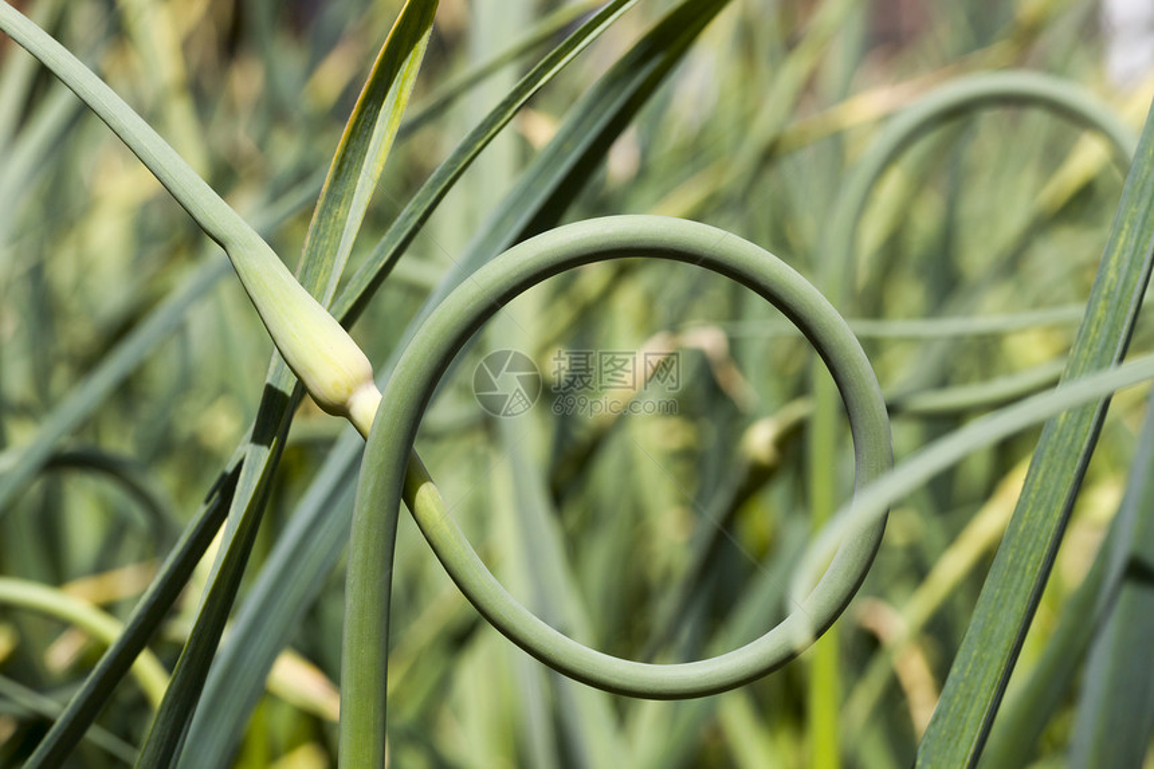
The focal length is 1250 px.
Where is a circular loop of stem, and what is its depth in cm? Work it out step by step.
Position in the image: (462, 554)
Edges: (353, 526), (872, 373)
Span in pixels = √((872 - 353)² + (526 - 373)²) = 541 px
Real span ≈ 8.0 cm
Depth = focal length × real span / span in pixels = 1250 × 8.0 / 541 = 18.5 cm
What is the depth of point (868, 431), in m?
0.191
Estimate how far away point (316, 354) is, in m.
0.190
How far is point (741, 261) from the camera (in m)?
0.184
